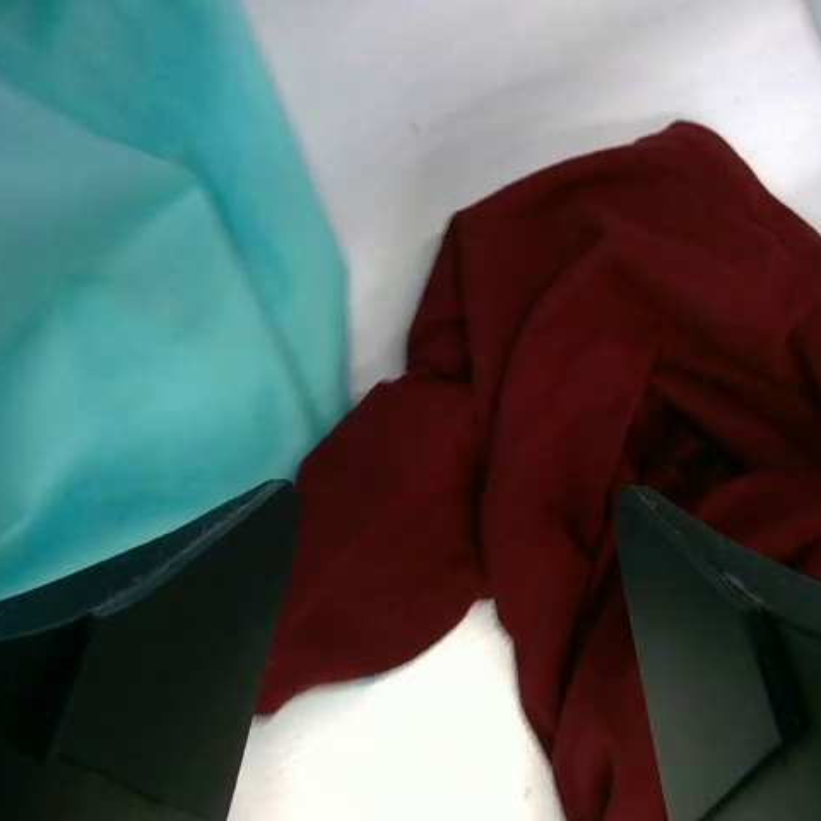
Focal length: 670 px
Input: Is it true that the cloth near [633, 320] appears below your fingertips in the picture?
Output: No.
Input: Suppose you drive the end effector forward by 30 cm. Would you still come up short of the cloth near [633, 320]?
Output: no
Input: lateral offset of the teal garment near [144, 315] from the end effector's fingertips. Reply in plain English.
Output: 11 cm left to line up with the teal garment near [144, 315].
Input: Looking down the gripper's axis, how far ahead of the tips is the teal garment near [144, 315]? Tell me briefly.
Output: Approx. 10 cm.
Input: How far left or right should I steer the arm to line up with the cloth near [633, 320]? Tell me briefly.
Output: 7 cm right, more or less.
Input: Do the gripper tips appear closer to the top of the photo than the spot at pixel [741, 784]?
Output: Yes.
